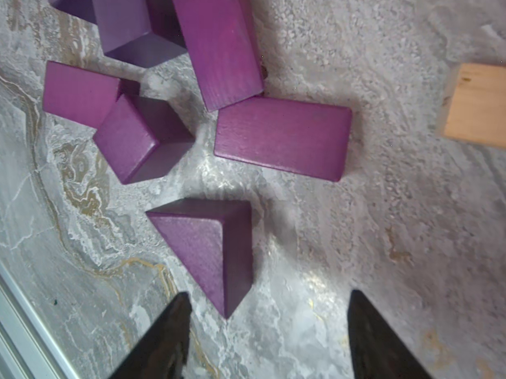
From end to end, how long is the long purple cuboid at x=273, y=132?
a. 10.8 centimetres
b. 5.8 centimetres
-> b
